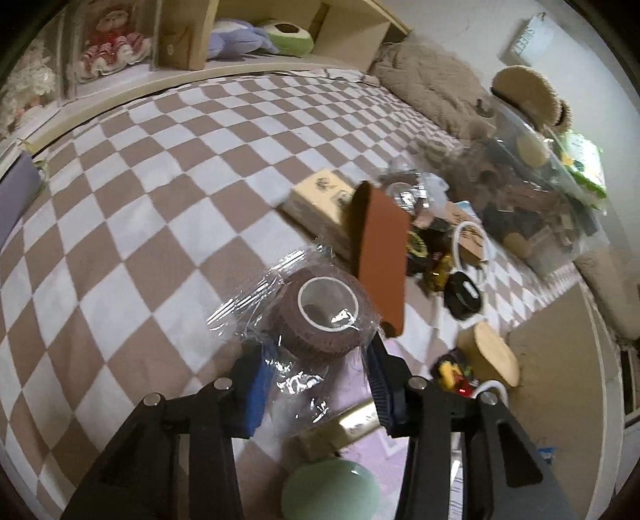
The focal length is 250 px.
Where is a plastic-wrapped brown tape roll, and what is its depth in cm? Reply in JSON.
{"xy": [323, 315], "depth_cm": 10.4}
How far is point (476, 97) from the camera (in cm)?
54.8
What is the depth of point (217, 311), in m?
0.12
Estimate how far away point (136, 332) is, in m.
0.10
